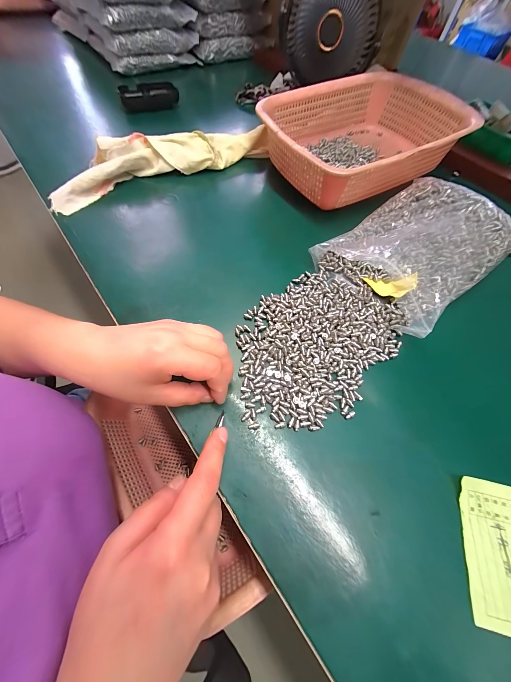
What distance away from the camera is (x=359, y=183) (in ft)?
1.119

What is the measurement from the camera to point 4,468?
0.507 feet

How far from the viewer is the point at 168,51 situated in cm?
57.9

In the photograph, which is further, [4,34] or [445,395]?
[4,34]

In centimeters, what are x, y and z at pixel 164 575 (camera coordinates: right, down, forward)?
(-4.8, 12.4, 12.5)

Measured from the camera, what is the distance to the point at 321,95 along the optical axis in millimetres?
417

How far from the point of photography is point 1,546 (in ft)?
0.450

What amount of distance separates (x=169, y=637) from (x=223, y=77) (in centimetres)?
99.1

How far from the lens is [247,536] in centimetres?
18.3

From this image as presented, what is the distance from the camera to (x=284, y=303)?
28.2cm

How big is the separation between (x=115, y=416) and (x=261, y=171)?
1.517 feet

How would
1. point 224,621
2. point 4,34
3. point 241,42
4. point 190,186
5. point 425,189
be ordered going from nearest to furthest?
point 224,621 → point 425,189 → point 190,186 → point 241,42 → point 4,34

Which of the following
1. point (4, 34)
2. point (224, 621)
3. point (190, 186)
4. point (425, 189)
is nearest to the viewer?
point (224, 621)

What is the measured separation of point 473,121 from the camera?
360 mm

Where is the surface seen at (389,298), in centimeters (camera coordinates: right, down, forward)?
(16.2, -5.0, 29.8)

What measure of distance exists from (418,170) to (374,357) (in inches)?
13.24

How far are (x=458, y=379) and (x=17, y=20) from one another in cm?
138.2

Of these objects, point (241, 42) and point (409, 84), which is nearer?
point (409, 84)

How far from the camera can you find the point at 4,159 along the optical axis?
5.598ft

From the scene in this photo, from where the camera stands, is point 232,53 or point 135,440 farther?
point 232,53

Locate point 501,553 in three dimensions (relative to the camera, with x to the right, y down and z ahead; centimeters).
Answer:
(19.2, 16.7, 19.0)

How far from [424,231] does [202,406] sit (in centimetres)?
35.7

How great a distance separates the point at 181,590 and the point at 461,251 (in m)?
0.425
